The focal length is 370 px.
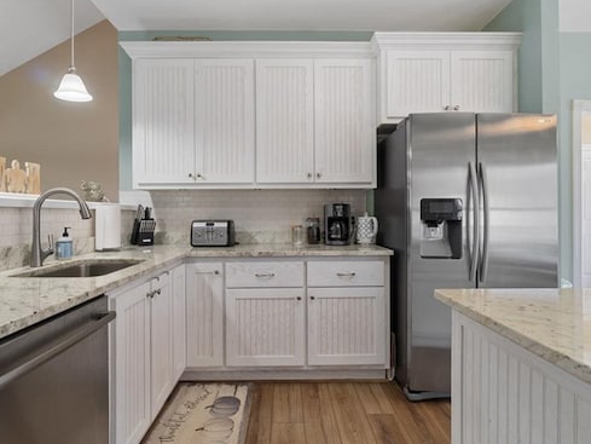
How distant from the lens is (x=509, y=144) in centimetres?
227

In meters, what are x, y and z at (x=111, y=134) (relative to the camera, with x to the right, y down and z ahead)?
(-2.20, -1.04, 4.41)

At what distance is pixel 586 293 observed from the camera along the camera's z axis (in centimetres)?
115

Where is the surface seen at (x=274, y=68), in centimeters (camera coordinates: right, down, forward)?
(-15, -115, 278)

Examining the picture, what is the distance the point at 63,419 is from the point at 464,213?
7.04ft

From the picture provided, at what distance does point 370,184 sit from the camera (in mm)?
2820

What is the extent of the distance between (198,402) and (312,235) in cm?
142

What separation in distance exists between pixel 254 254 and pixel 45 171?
11.4 ft

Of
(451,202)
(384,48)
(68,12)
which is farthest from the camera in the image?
(68,12)

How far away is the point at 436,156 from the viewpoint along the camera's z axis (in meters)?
2.26

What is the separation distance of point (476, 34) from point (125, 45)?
2.54 meters

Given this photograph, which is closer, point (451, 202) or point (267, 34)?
point (451, 202)

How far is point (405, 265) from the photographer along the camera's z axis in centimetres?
234

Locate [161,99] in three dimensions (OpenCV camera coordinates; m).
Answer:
(-1.00, -0.91, 2.76)

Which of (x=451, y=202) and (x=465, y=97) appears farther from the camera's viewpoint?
(x=465, y=97)

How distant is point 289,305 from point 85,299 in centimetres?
151

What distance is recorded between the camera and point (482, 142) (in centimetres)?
226

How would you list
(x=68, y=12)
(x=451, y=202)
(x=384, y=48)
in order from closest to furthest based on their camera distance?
(x=451, y=202), (x=384, y=48), (x=68, y=12)

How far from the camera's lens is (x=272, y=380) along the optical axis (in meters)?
2.57

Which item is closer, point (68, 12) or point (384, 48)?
point (384, 48)

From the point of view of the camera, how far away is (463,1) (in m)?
2.71

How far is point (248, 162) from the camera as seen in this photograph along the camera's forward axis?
110 inches

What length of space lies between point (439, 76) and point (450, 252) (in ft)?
4.32
